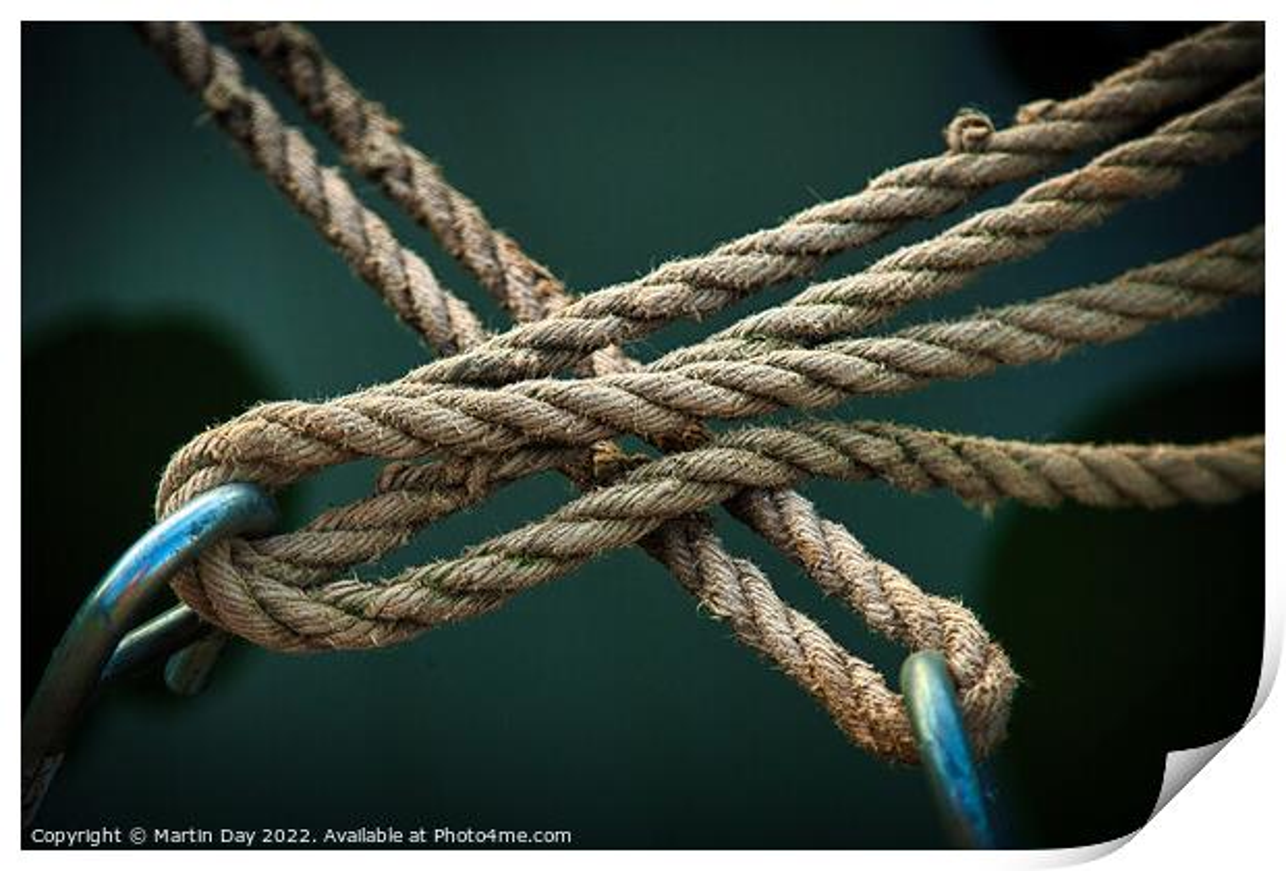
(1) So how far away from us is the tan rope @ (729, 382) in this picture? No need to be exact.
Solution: The distance from the camera to the tan rope @ (729, 382) is 0.43 m.
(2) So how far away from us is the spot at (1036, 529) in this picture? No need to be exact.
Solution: The distance from the camera to the spot at (1036, 529) is 0.55 m.
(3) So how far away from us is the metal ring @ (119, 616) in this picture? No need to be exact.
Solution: The distance from the camera to the metal ring @ (119, 616) is 0.41 m.
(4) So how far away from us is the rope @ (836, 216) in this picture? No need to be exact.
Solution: The distance from the camera to the rope @ (836, 216) is 0.44 m.
